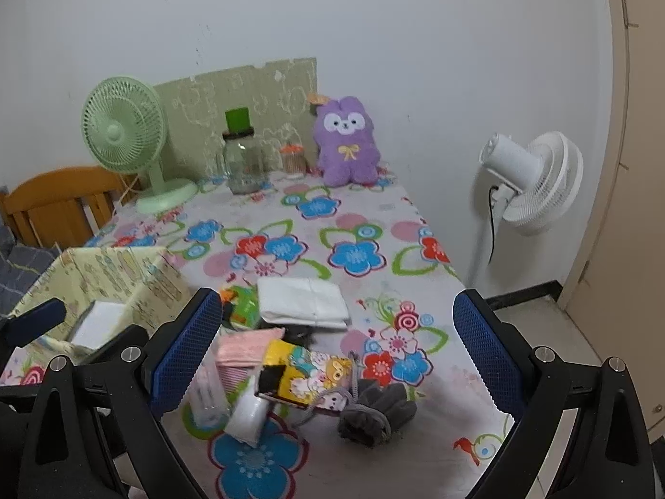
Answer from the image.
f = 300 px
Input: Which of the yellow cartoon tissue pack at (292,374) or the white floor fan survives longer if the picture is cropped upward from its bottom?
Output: The white floor fan
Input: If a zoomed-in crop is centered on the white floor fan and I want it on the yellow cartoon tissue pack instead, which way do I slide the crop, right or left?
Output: Left
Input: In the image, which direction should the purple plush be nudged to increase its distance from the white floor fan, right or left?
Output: Left
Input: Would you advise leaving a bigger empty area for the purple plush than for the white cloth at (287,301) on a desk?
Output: Yes
